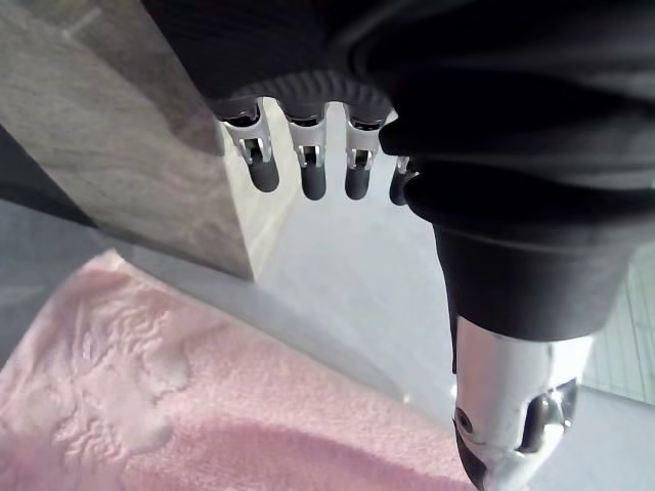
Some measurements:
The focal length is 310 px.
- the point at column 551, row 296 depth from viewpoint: 5.4cm
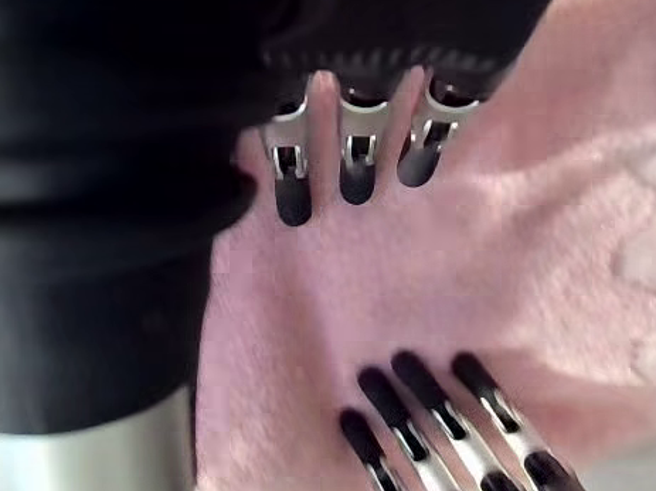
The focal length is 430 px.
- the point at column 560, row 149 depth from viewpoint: 19.7cm
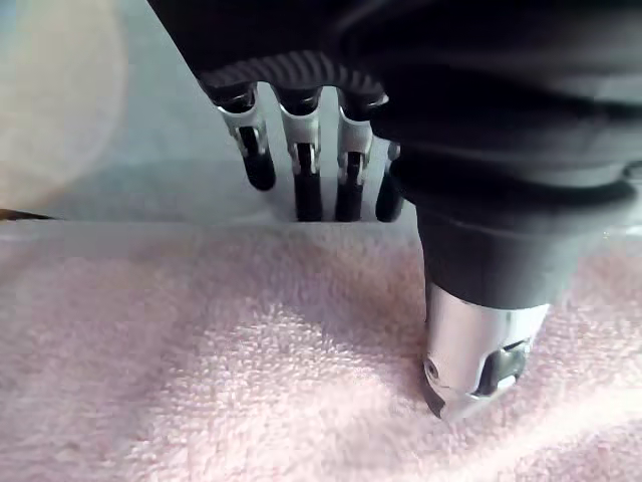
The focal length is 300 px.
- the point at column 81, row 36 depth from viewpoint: 11.1cm
